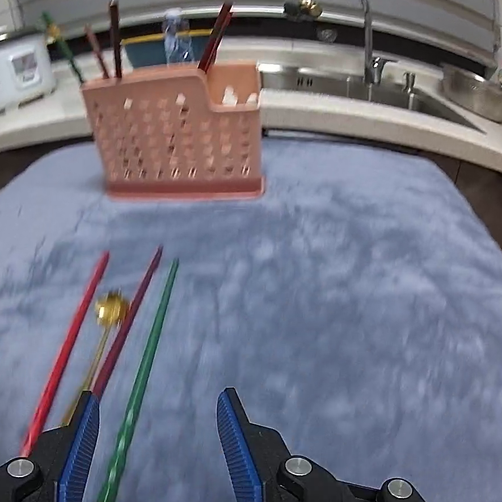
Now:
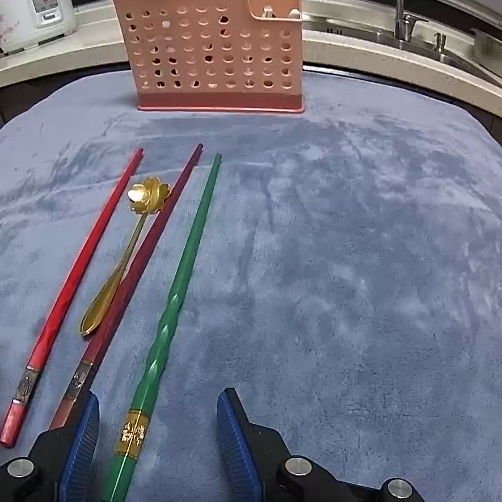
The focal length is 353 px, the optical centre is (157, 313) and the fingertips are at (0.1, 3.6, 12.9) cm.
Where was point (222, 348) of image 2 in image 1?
[168, 455]
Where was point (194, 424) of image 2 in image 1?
out of view
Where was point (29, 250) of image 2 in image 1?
[12, 357]
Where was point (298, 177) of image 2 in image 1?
[247, 281]
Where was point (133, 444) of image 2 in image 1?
out of view
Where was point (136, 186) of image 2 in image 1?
[101, 299]
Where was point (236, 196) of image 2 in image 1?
[188, 307]
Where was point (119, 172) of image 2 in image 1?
[88, 277]
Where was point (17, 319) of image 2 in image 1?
[5, 423]
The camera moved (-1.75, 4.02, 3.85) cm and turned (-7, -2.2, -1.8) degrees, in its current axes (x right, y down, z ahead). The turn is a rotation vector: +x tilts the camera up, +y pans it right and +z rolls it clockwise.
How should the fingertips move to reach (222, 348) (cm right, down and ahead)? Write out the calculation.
In image 1: (168, 455)
Lens distortion: too large to triangulate
Depth by eye ~ 15.2 cm
Right of the camera = (x - centre x) * depth / focal length = (222 - 157) * 15.2 / 353 = 2.8 cm
Down from the camera = (y - centre y) * depth / focal length = (348 - 313) * 15.2 / 353 = 1.5 cm
From the fingertips = (right, down, depth) - fingertips = (2.8, 1.5, 15.2) - (0.1, 3.6, 12.9) = (2.7, -2.1, 2.3) cm
Is that point where the fingertips would close? no
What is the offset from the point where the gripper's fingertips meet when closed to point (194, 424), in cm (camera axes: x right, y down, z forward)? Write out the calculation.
In image 1: out of view, so can't triangulate
Depth by eye ~ 13.4 cm
Right of the camera ~ 1.5 cm
Down from the camera ~ 4.4 cm
From the fingertips = (right, down, depth) - fingertips = (1.5, 4.4, 13.4) - (0.1, 3.6, 12.9) = (1.4, 0.8, 0.5) cm
Is that point where the fingertips would close? yes
